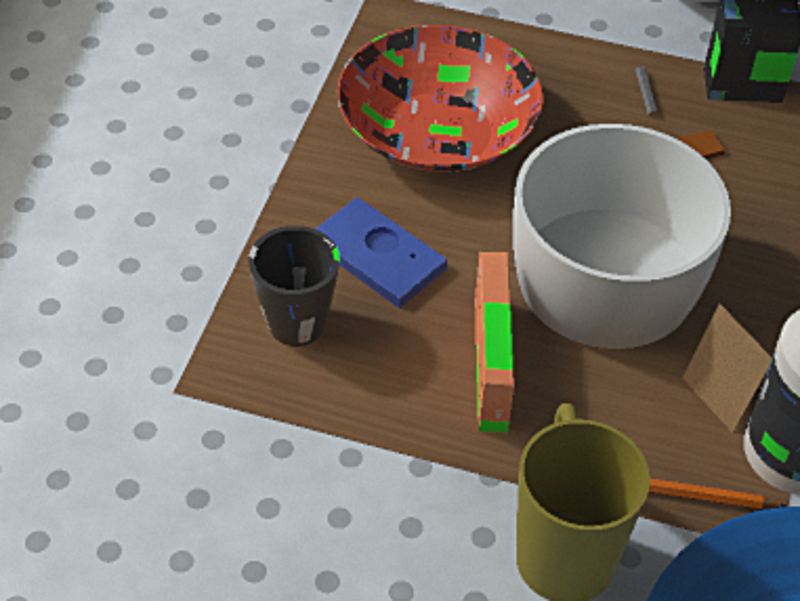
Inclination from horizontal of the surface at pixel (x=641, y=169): 86°
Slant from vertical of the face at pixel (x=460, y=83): 50°
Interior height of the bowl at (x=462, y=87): 3.9 cm
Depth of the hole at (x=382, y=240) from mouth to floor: 0.6 cm
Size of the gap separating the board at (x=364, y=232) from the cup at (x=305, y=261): 3.7 cm
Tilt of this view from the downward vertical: 39°
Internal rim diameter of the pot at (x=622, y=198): 13.4 cm
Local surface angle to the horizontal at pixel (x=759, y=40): 90°
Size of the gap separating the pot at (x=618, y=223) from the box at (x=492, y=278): 0.8 cm
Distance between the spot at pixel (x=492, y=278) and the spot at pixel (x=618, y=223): 14.2 cm
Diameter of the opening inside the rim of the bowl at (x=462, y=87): 15.0 cm
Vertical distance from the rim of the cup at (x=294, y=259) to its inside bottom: 6.3 cm
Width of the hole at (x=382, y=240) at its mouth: 2.5 cm
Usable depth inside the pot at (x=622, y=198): 7.5 cm
